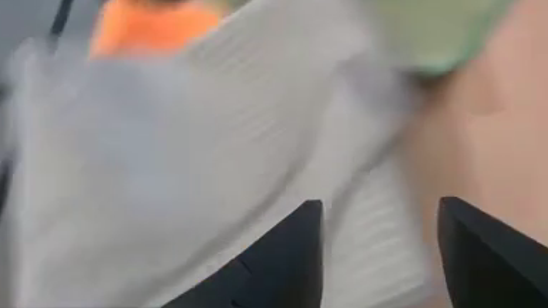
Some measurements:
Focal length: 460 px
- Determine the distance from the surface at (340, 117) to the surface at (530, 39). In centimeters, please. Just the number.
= 15.2
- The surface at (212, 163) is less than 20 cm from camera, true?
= No
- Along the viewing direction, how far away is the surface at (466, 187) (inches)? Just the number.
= 9.8
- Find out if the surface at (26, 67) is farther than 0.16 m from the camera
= Yes
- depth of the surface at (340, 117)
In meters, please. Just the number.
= 0.212
